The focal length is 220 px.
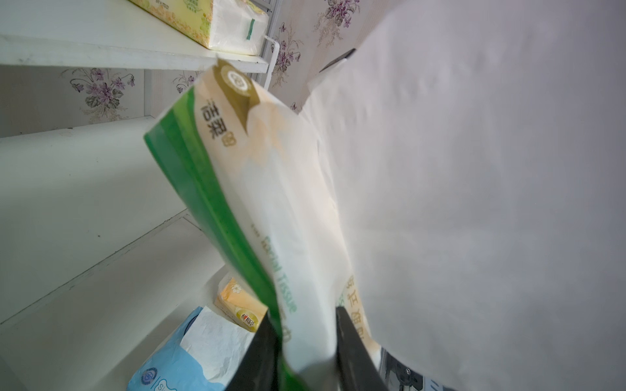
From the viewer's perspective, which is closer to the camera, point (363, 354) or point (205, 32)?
point (363, 354)

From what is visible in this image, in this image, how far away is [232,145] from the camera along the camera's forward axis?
0.068 metres

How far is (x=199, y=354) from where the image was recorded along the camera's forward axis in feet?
0.841

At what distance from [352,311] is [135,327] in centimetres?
35.3

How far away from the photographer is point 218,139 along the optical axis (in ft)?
0.221

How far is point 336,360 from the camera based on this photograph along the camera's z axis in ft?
0.224

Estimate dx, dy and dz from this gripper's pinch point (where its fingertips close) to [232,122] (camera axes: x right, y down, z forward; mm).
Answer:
(-24, -71, -26)

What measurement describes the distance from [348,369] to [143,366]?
29.5cm

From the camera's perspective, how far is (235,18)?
0.214 m

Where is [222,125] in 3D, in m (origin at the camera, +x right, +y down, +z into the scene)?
(-0.027, -0.020, 0.068)

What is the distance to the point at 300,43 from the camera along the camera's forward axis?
0.711 meters

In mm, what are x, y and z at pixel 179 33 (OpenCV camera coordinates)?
(-123, -143, 209)

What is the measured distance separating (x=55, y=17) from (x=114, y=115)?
49.1 centimetres

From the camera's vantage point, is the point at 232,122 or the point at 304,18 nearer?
the point at 232,122

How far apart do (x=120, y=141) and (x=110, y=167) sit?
0.061 meters

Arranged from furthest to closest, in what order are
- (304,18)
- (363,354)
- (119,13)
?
(304,18)
(119,13)
(363,354)

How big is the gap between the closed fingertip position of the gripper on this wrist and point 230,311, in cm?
30.1

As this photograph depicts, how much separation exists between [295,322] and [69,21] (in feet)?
0.649

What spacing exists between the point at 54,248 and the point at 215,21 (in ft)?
0.772

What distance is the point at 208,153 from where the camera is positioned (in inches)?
2.66

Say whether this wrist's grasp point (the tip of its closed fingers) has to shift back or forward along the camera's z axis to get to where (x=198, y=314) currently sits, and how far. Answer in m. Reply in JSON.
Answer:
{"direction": "forward", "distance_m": 0.197}

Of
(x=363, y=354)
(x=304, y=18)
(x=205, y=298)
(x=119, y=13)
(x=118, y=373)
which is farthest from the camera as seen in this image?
(x=304, y=18)

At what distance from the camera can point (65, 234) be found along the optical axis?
7.95 inches

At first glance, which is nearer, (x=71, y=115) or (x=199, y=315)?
(x=199, y=315)

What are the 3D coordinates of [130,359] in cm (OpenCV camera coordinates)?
(-22.7, 19.9, 27.8)

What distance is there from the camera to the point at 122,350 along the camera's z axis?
0.924ft

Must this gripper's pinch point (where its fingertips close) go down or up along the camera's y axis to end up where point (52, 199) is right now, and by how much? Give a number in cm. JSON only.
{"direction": "up", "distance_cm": 4.4}
